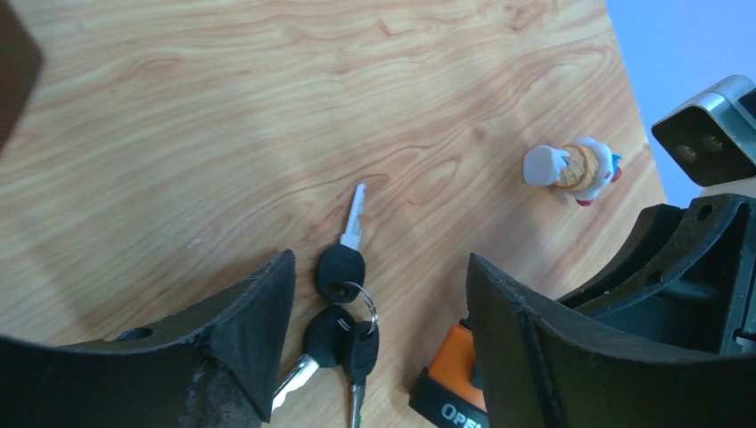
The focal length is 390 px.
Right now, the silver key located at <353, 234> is 2.7 centimetres from the gripper tips.
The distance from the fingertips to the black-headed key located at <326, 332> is 3.6 centimetres.
